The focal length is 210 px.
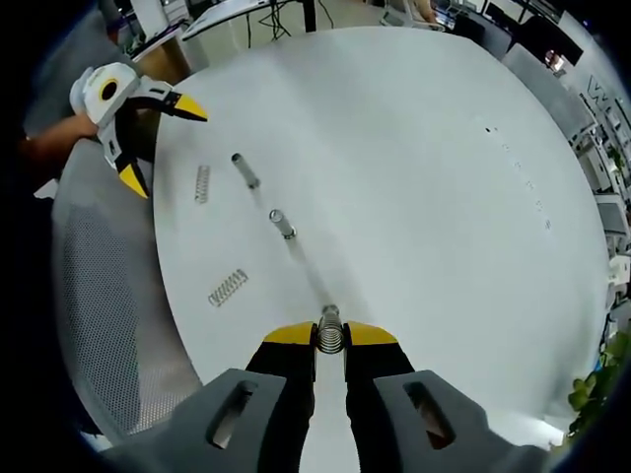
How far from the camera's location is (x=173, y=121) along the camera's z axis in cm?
29.7

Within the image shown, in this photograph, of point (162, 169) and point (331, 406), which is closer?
point (331, 406)

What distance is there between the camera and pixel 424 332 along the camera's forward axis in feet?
0.618

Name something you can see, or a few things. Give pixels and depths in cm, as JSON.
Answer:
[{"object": "spring", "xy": [330, 334], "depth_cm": 10.5}]

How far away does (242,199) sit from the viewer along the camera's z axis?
237 millimetres

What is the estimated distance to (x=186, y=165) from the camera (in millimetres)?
259

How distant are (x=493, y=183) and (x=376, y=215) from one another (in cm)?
21.1

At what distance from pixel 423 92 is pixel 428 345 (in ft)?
1.330

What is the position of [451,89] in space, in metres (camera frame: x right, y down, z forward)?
(0.268, -0.300, 0.301)

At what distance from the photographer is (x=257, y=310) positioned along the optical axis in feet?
0.661

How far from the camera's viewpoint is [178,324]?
19.6 cm

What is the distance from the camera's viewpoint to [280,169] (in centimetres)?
24.6

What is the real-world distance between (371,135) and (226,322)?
29.6 centimetres

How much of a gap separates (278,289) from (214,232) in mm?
105

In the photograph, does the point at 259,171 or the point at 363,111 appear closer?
the point at 259,171

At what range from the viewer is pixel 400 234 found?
0.721 ft

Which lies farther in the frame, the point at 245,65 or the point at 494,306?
the point at 245,65

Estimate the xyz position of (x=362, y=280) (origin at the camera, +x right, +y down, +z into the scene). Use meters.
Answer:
(0.040, 0.050, 0.208)
